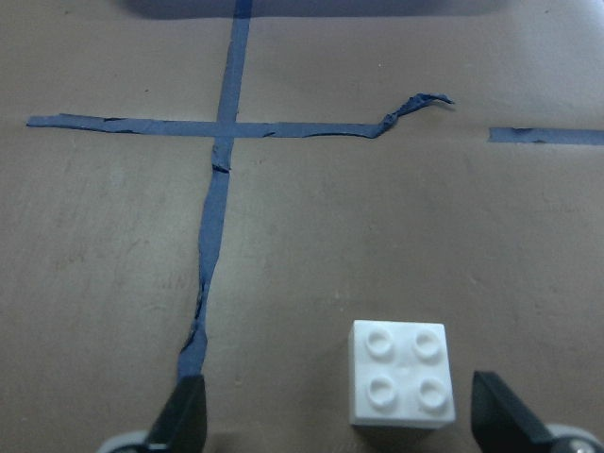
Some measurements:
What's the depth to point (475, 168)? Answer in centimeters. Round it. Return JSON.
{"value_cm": 21}
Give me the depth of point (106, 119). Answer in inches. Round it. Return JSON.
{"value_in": 9}
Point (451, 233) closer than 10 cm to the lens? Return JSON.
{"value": false}
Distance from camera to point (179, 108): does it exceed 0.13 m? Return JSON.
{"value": true}
